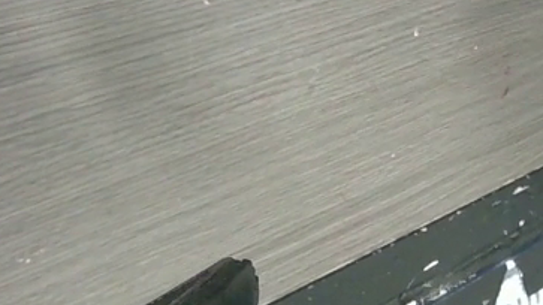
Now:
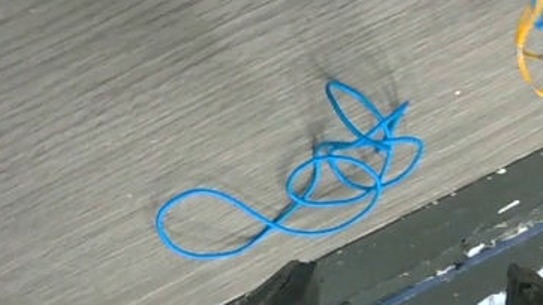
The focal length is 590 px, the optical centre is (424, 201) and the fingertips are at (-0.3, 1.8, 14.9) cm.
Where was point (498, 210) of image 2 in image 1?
[424, 267]
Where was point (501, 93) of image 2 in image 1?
[420, 161]
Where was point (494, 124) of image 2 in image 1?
[416, 186]
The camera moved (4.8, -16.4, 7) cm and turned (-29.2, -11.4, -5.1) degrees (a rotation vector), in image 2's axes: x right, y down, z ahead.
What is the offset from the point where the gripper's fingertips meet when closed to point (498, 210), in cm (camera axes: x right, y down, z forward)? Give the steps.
In image 1: (424, 267)
Lens distortion: small
Without the rotation = (424, 267) rotated by (29.2, 11.4, 5.1) degrees = (558, -44)
Parallax in y = -44 - 210 = -254 px
Pixels from centre = -44 - 201 = -245 px
Depth = (focal length · move down - pixels from centre · move ahead) / parallax = (590 · (-16.4) - (-245) · 7) / (-254) = (-9676 - (-1715)) / (-254) = -7961 / (-254) = 31.3 cm
Right of the camera = (x - centre x) · depth / focal length = (498 - 424) · 31.3 / 590 = 3.9 cm
Down from the camera = (y - centre y) · depth / focal length = (210 - 201) · 31.3 / 590 = 0.5 cm
Offset = (right, down, depth) - fingertips = (3.9, 0.5, 31.3) - (-0.3, 1.8, 14.9) = (4.2, -1.3, 16.4) cm
Would closing now pinch that exact spot? no
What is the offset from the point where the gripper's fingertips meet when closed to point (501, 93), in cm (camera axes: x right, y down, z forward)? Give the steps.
In image 1: (420, 161)
Lens distortion: small
Without the rotation = (420, 161) rotated by (29.2, 11.4, 5.1) degrees = (572, -183)
Parallax in y = -183 - 93 = -276 px
Pixels from centre = -183 - 201 = -384 px
Depth = (focal length · move down - pixels from centre · move ahead) / parallax = (590 · (-16.4) - (-384) · 7) / (-276) = (-9676 - (-2688)) / (-276) = -6988 / (-276) = 25.3 cm
Right of the camera = (x - centre x) · depth / focal length = (501 - 424) · 25.3 / 590 = 3.3 cm
Down from the camera = (y - centre y) · depth / focal length = (93 - 201) · 25.3 / 590 = -4.6 cm
Offset = (right, down, depth) - fingertips = (3.3, -4.6, 25.3) - (-0.3, 1.8, 14.9) = (3.6, -6.4, 10.4) cm
Would closing now pinch that exact spot? no
